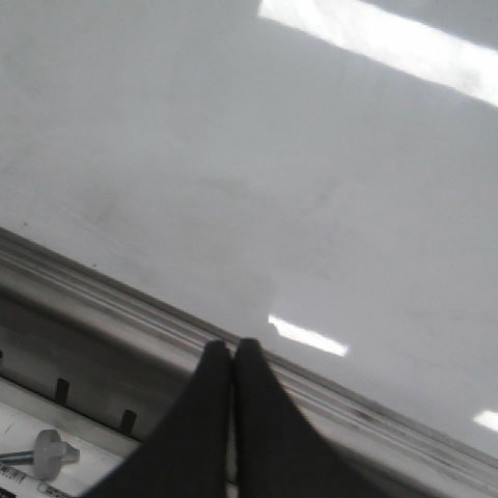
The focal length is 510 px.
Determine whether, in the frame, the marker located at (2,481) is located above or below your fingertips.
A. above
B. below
B.
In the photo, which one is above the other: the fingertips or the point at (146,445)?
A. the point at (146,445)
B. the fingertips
B.
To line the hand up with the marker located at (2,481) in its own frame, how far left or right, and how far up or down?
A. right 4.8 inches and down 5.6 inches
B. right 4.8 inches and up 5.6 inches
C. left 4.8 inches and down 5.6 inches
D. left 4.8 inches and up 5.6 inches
C.
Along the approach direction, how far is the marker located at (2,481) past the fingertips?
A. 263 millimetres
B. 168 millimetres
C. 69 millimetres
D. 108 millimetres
D.
